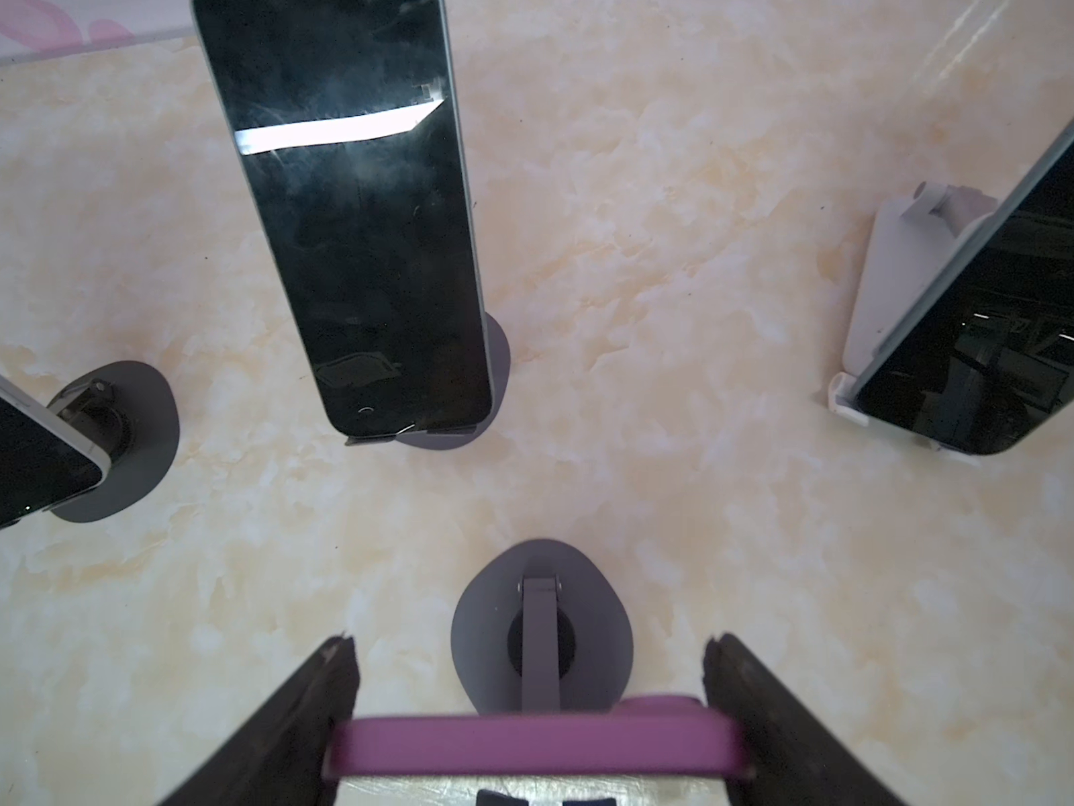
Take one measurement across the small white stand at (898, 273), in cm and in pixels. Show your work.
Physical span ≈ 12.2 cm
Opposite edges: (827, 395), (950, 186)
Apparent span = sqrt((950 - 827)^2 + (395 - 186)^2) = 243 px
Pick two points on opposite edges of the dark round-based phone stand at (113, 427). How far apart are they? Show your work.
Physical span ≈ 8.2 cm
Opposite edges: (111, 363), (116, 511)
Apparent span = sqrt((116 - 111)^2 + (511 - 363)^2) = 148 px
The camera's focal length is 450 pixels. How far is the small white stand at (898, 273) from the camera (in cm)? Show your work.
Depth = focal length * physical span / apparent span = 450 * 12.2 / 243 = 22.6 cm
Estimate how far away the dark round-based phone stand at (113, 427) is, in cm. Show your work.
Depth = focal length * physical span / apparent span = 450 * 8.2 / 148 = 24.9 cm
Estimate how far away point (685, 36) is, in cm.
30.6
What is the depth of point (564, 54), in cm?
30.8
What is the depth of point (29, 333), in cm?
27.5
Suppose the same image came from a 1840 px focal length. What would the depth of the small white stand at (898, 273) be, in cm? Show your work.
Depth = focal length * physical span / apparent span = 1840 * 12.2 / 243 = 92.4 cm
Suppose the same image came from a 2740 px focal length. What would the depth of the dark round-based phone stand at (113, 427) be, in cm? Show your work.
Depth = focal length * physical span / apparent span = 2740 * 8.2 / 148 = 151.8 cm
